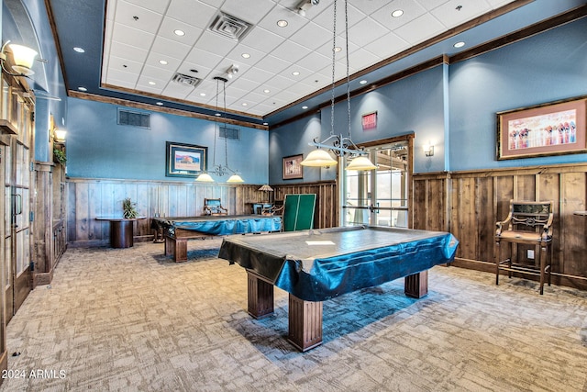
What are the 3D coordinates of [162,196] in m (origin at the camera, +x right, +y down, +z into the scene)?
(-3.84, 0.03, 7.93)

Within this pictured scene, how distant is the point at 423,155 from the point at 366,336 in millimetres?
4036

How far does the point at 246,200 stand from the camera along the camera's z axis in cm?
958

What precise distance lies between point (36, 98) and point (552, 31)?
741cm

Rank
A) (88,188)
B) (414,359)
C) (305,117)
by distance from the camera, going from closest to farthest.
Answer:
(414,359), (88,188), (305,117)

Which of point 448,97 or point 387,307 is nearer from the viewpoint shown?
point 387,307

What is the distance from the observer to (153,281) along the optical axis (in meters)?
3.98

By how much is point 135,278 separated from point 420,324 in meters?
3.94

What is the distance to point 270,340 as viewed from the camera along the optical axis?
7.76 ft

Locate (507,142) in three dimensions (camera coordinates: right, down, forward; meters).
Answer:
(3.45, -0.86, 4.34)

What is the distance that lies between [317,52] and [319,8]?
1.25 metres

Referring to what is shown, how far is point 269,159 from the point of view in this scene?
10109 millimetres

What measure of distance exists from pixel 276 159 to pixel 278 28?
5.59 meters

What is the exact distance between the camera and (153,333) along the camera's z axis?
8.13 feet

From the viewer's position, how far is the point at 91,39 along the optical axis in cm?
432

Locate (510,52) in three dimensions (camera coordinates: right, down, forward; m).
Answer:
(3.47, -2.29, 4.31)

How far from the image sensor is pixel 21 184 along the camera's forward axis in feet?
10.4

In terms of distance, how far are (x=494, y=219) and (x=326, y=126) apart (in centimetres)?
451

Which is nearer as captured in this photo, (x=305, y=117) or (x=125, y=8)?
(x=125, y=8)

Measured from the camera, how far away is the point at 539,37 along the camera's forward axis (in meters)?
4.03

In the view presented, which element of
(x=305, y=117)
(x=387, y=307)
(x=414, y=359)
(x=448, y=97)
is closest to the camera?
(x=414, y=359)

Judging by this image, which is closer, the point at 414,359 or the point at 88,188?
the point at 414,359

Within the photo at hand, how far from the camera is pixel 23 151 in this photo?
3.29m
